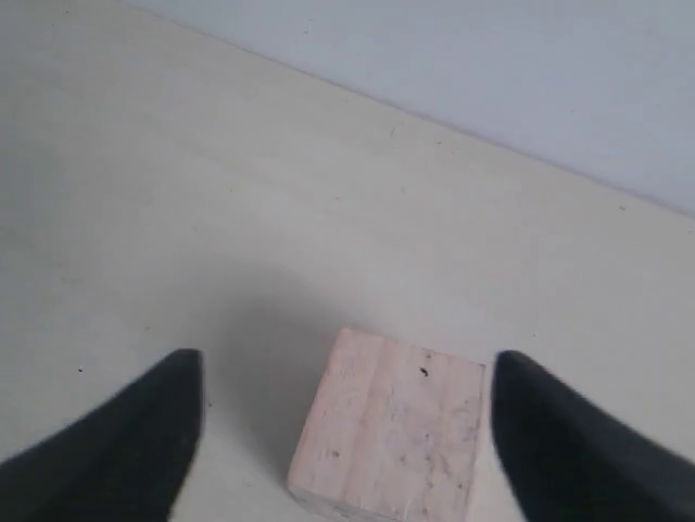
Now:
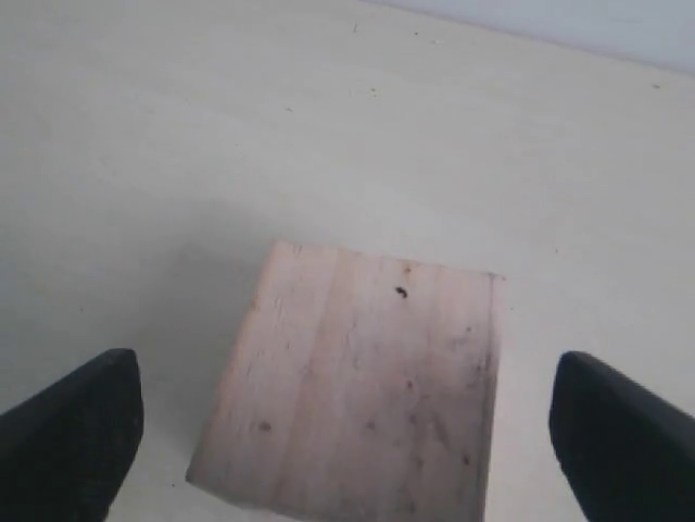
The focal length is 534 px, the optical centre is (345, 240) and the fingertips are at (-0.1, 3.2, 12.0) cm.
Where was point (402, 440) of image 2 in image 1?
[421, 470]
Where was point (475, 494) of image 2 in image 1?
[464, 506]
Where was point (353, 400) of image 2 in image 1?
[391, 442]
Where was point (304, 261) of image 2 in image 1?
[360, 343]
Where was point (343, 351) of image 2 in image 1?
[385, 409]
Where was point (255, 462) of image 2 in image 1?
[330, 476]
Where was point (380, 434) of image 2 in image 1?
[407, 465]
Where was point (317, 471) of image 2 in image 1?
[368, 484]
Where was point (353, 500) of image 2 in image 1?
[389, 504]
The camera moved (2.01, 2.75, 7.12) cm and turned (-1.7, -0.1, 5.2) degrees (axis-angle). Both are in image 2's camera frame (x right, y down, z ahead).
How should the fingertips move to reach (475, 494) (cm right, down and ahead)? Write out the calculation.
Match in image 1: (464, 506)
Lens distortion: small, but there's too little parallax to triangulate reliably
Estimated depth ~ 10.5 cm
Right of the camera = (x - centre x) * depth / focal length = (475 - 345) * 10.5 / 534 = 2.6 cm
Down from the camera = (y - centre y) * depth / focal length = (494 - 240) * 10.5 / 534 = 5.0 cm
From the fingertips = (right, down, depth) - fingertips = (2.6, 5.0, 10.5) - (-0.1, 3.2, 12.0) = (2.7, 1.8, -1.5) cm
Between the fingers? maybe
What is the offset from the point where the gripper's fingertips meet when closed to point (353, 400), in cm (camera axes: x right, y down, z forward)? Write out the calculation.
Match in image 1: (391, 442)
Lens distortion: small
Without the rotation = (391, 442) rotated by (1.7, 0.1, -5.2) degrees = (409, 419)
Disparity in x = 409 - 353 = 56 px
Pixels from centre = 409 - 345 = 64 px
Depth = (focal length * move right - pixels from centre * move ahead) / disparity = (534 * 2.01 - 64 * 7.12) / 56 = (1073.34 - 455.68) / 56 = 617.66 / 56 = 11.0 cm
Right of the camera = (x - centre x) * depth / focal length = (353 - 345) * 11.0 / 534 = 0.2 cm
Down from the camera = (y - centre y) * depth / focal length = (400 - 240) * 11.0 / 534 = 3.3 cm
From the fingertips = (right, down, depth) - fingertips = (0.2, 3.3, 11.0) - (-0.1, 3.2, 12.0) = (0.3, 0.1, -1.0) cm
Between the fingers? yes
